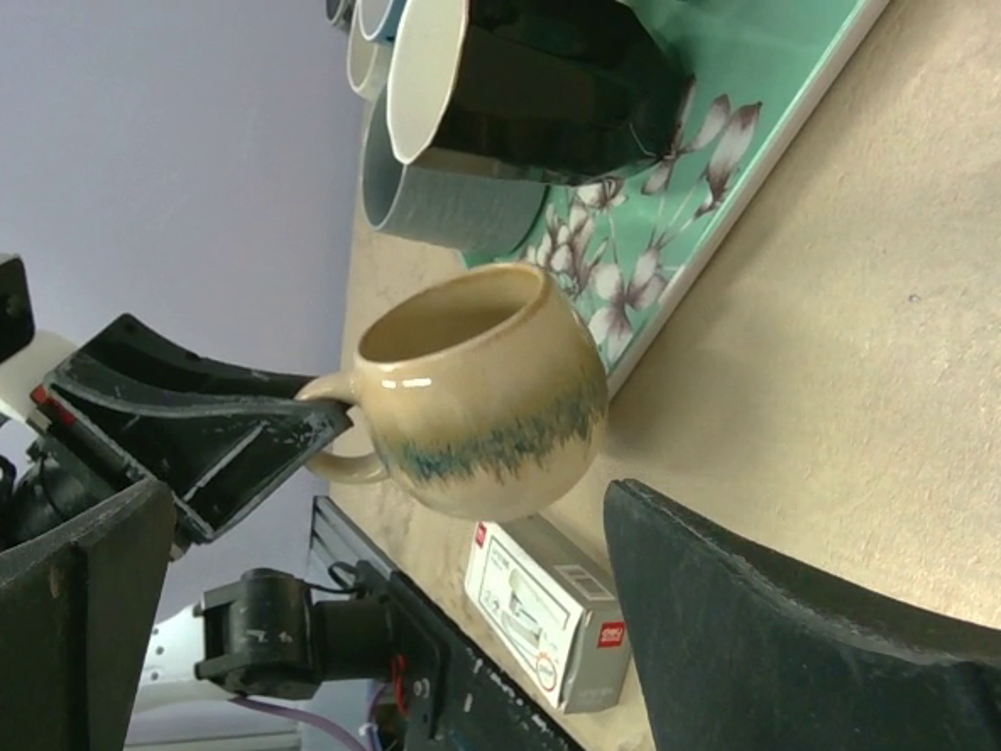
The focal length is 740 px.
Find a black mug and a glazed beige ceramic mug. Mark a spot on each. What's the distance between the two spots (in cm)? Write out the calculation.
Black mug: at (533, 85), depth ≈ 27.9 cm
Glazed beige ceramic mug: at (474, 381), depth ≈ 26.2 cm
Offset in the image plane ≈ 11.7 cm
Depth offset = 27.9 - 26.2 = 1.7 cm
Total distance = √(offset in the image plane² + depth offset²) = √(11.7² + 1.7²) = 11.8 cm
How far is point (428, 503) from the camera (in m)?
0.298
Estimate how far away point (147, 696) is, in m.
0.541
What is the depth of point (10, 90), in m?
0.702
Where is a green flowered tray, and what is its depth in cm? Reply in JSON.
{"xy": [623, 237], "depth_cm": 34.9}
